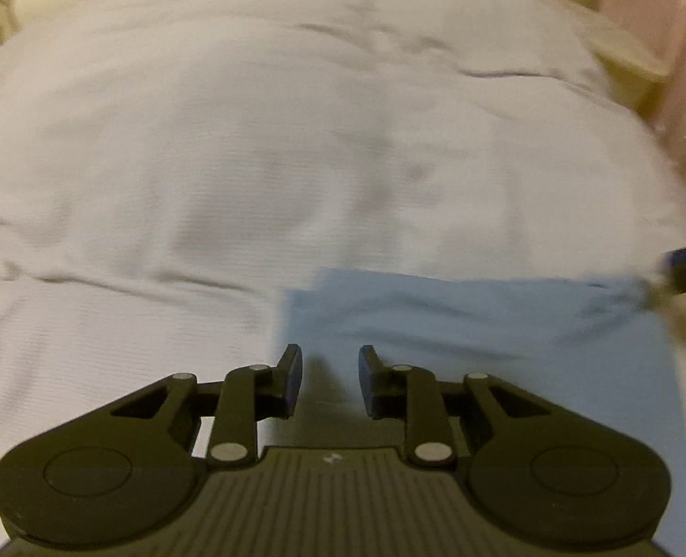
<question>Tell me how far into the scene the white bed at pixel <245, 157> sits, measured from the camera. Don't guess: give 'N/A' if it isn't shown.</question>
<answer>About 0.212 meters.</answer>
